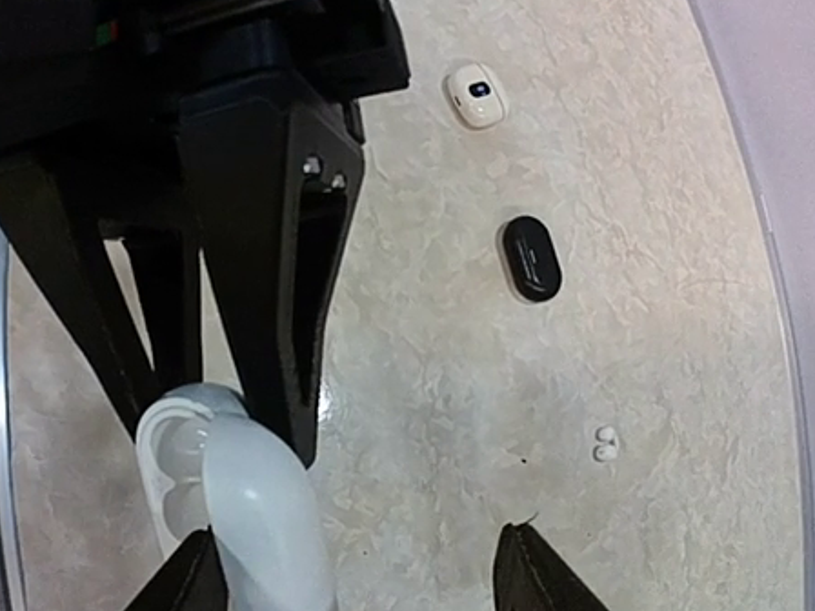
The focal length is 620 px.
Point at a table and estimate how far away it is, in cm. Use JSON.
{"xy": [406, 351], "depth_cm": 42.6}
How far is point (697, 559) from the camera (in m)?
0.443
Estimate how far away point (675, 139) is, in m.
0.570
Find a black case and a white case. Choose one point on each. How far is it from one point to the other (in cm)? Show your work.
Black case: at (530, 257), depth ≈ 45.4 cm
White case: at (475, 97), depth ≈ 48.0 cm
Offset in the image plane ≈ 13.1 cm
Depth offset = 48.0 - 45.4 = 2.6 cm
Straight-line distance = sqrt(offset in the image plane^2 + depth offset^2) = sqrt(13.1^2 + 2.6^2) = 13.4 cm
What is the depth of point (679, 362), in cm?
49.2
